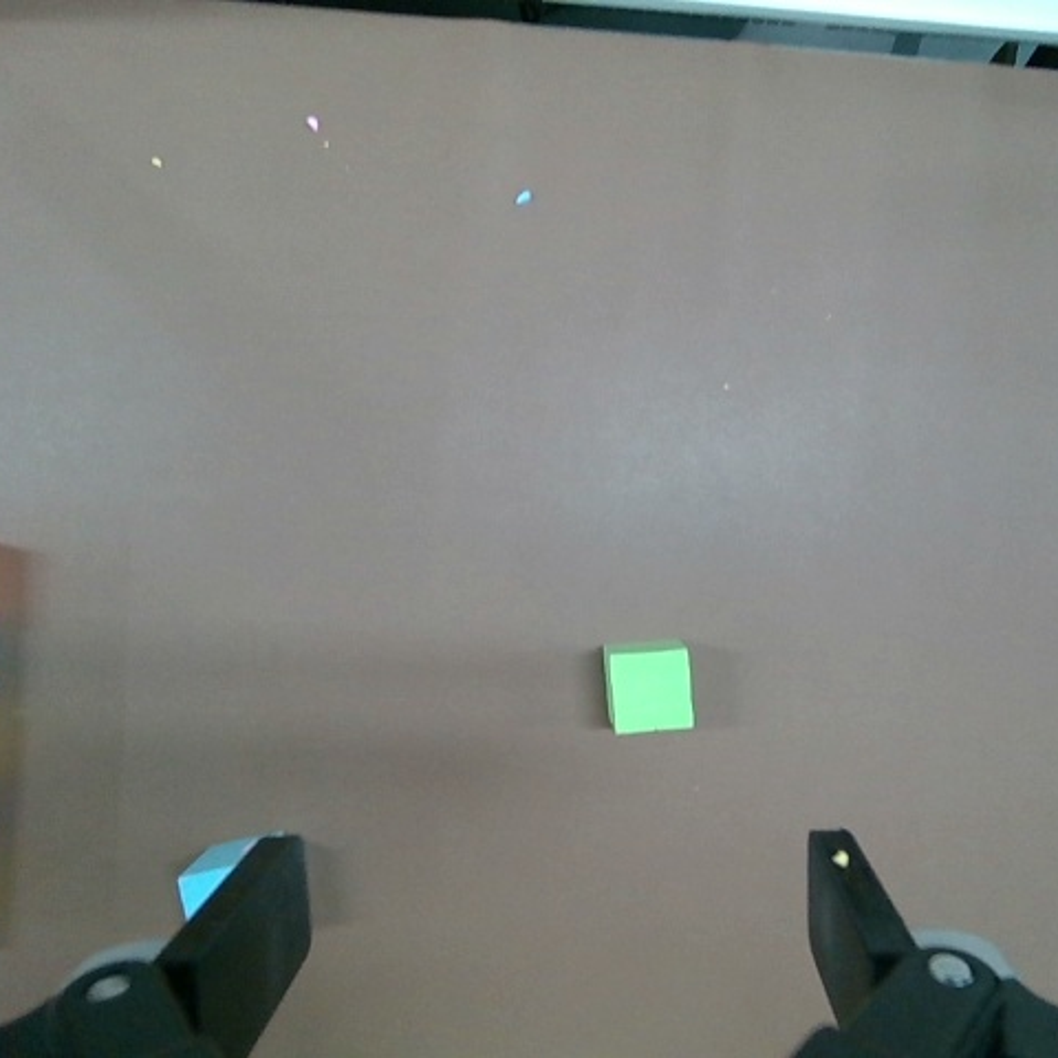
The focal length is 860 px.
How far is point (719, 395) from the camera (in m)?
0.687
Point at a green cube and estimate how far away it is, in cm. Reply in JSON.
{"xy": [651, 688], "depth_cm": 63.1}
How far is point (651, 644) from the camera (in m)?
0.687
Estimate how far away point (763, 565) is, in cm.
69.1
